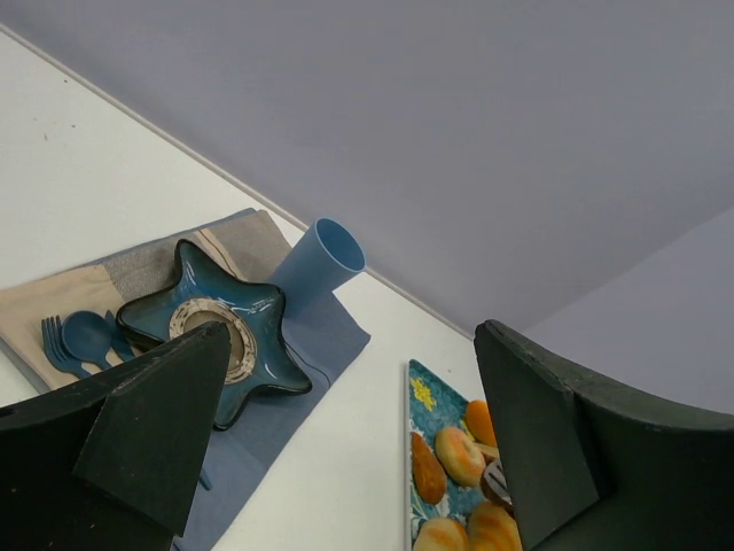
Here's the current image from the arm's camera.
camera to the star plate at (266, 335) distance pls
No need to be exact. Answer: approx. 525 millimeters
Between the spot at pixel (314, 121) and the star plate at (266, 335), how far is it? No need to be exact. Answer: approx. 352 millimeters
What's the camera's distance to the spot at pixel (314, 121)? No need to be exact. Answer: approx. 688 millimeters
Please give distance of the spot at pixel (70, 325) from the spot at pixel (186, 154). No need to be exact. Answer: approx. 379 millimeters
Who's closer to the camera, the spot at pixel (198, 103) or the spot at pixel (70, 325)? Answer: the spot at pixel (70, 325)
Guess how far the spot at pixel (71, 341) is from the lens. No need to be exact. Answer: approx. 368 millimeters
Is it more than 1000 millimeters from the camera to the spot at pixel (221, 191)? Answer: no
